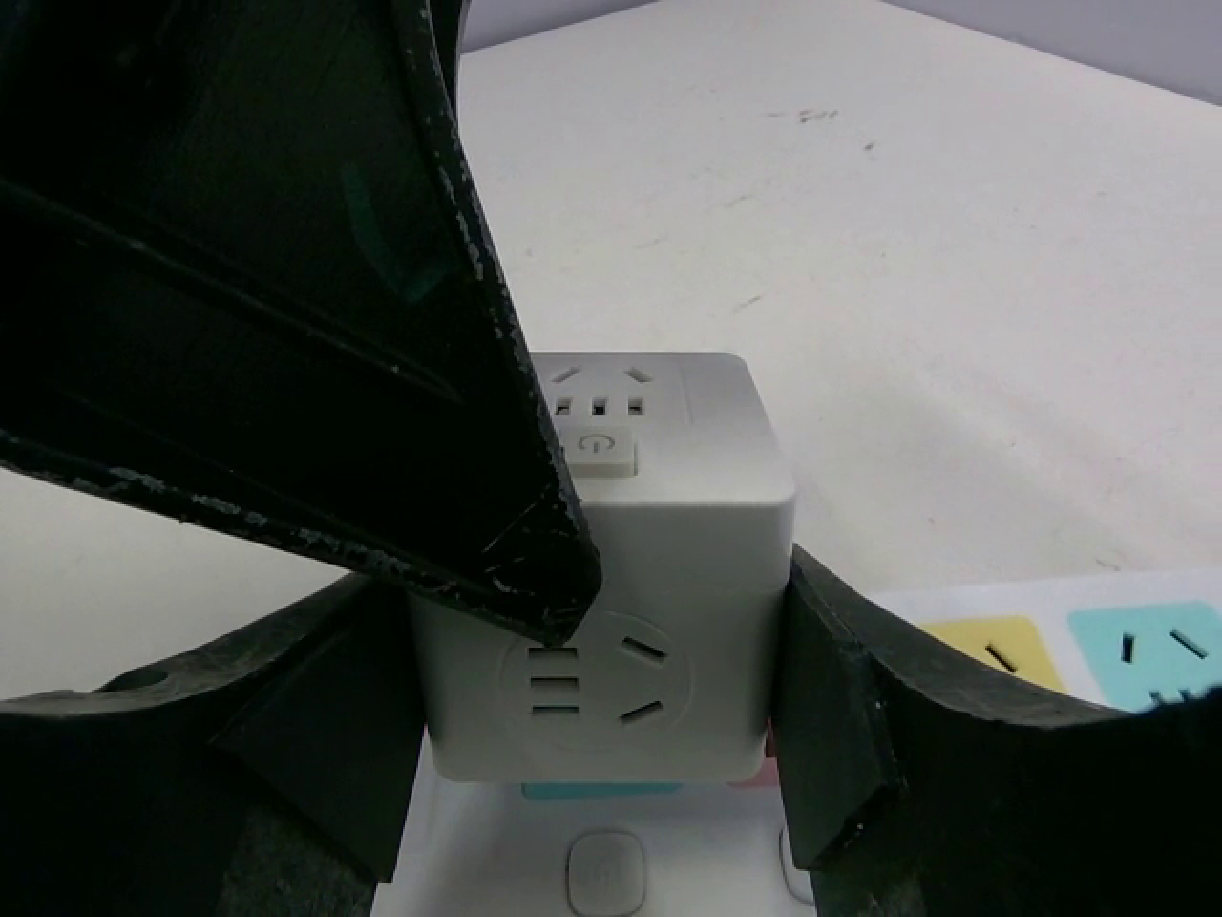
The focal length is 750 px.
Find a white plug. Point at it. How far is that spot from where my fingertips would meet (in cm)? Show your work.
Where the fingertips would meet: at (599, 548), depth ≈ 14.9 cm
White plug: at (655, 696), depth ≈ 11.7 cm
Forward = object depth - fingertip depth = 11.7 - 14.9 = -3.2 cm
Right of the fingertips ≈ 1.0 cm
Down from the fingertips ≈ 1.9 cm
Distance = sqrt(forward^2 + right^2 + down^2) = sqrt((-3.2)^2 + 1.0^2 + 1.9^2) = 3.9 cm
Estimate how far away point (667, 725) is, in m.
0.12
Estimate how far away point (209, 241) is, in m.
0.07
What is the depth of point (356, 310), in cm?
7.9
